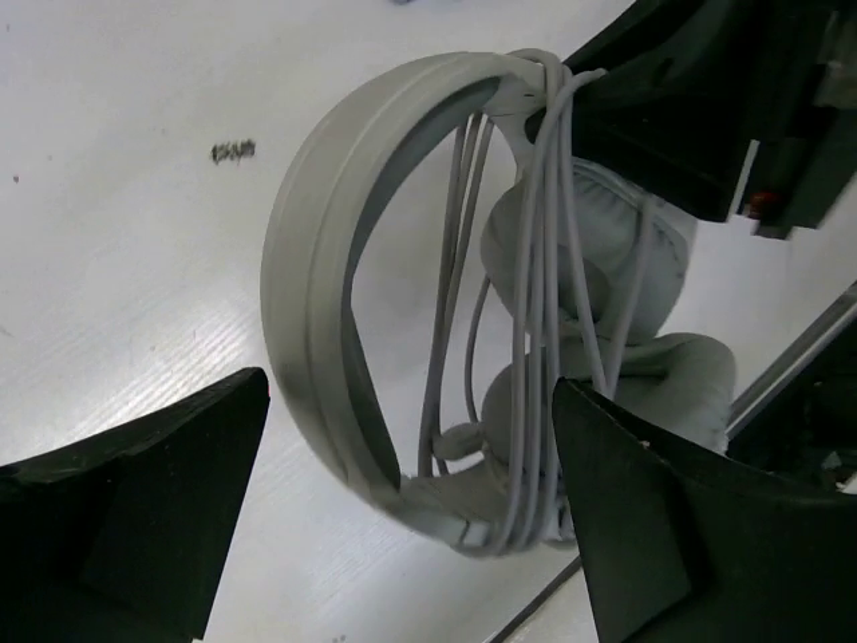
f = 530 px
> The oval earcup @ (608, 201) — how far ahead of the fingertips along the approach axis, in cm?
7.5 centimeters more.
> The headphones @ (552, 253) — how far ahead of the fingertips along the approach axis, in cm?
4.3 centimeters more.
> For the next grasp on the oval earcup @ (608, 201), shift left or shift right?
For the oval earcup @ (608, 201), it's right.
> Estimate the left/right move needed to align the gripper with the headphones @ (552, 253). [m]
Something like 0.045 meters to the right.
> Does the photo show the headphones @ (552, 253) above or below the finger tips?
The headphones @ (552, 253) appears above the finger tips in the photo.
